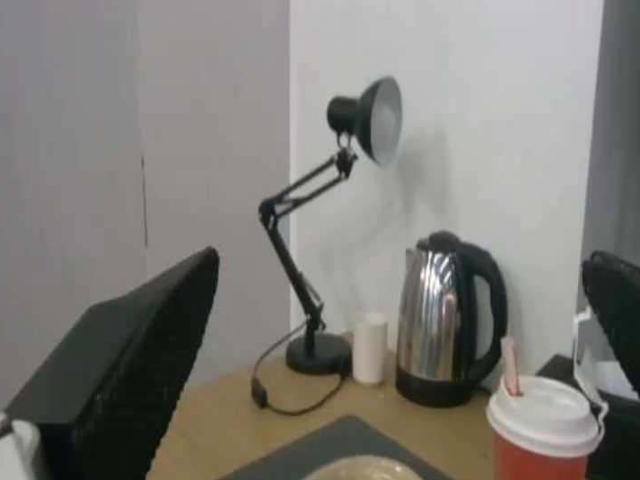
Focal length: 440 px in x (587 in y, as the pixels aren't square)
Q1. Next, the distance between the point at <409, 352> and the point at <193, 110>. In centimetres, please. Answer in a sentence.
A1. In the real scene, the point at <409, 352> and the point at <193, 110> are separated by 71.6cm, point to point.

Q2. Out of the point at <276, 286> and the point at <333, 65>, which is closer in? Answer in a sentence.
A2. Between the point at <276, 286> and the point at <333, 65>, the one more in the foreground is the point at <333, 65>.

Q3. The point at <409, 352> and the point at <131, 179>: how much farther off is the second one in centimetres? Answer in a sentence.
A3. The distance from the camera to the point at <131, 179> exceeds that to the point at <409, 352> by 29.8cm.

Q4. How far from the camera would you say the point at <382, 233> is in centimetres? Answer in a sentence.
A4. Relative to the camera, the point at <382, 233> sits at a depth of 104.5cm.

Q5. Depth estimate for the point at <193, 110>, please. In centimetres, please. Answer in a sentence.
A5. Relative to the camera, the point at <193, 110> sits at a depth of 114.4cm.

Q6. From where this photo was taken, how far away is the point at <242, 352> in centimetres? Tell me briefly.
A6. The scene depth at the point at <242, 352> is 130.7cm.

